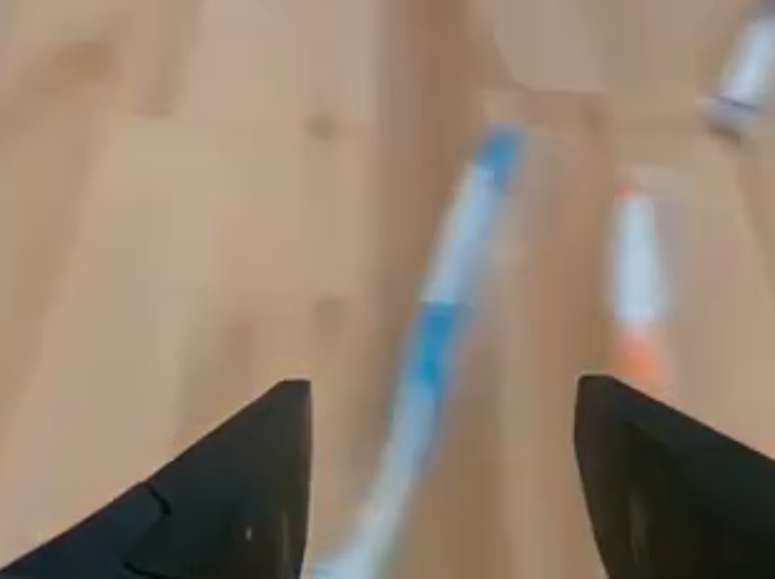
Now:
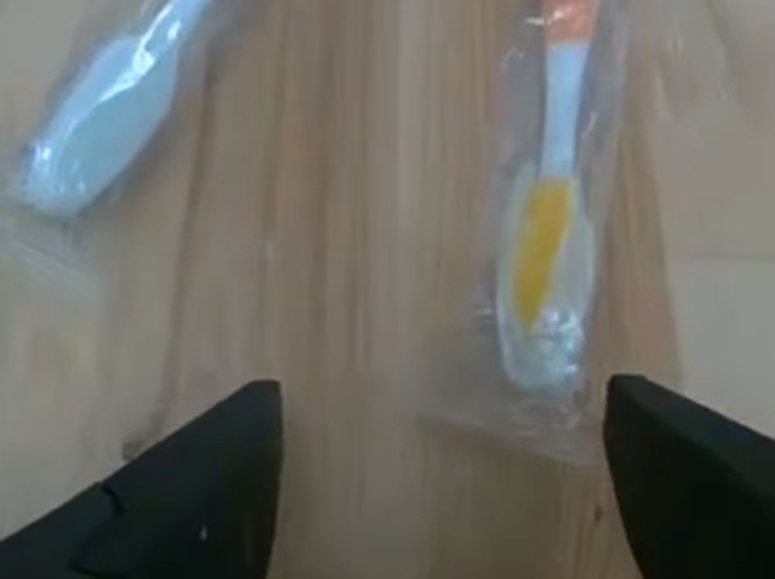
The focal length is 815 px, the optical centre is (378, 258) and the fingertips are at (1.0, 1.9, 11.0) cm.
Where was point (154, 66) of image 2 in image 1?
[360, 578]
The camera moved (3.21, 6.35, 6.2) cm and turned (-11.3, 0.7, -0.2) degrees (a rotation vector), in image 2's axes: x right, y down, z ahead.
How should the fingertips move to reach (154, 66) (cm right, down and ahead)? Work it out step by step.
In image 1: (360, 578)
Lens distortion: small
Corrected for the turn = (360, 578) rotated by (11.3, -0.7, 0.2) degrees = (350, 404)
Parallax in y = 404 - 66 = 338 px
Pixels from centre = 404 - 258 = 146 px
Depth = (focal length * move down - pixels from centre * move ahead) / parallax = (815 * 6.35 - 146 * 6.2) / 338 = (5175.25 - 905.2) / 338 = 4270.05 / 338 = 12.6 cm
Right of the camera = (x - centre x) * depth / focal length = (154 - 378) * 12.6 / 815 = -3.5 cm
Down from the camera = (y - centre y) * depth / focal length = (66 - 258) * 12.6 / 815 = -3.0 cm
Offset = (right, down, depth) - fingertips = (-3.5, -3.0, 12.6) - (1.0, 1.9, 11.0) = (-4.5, -4.9, 1.6) cm
Would the fingertips close on that exact spot? no
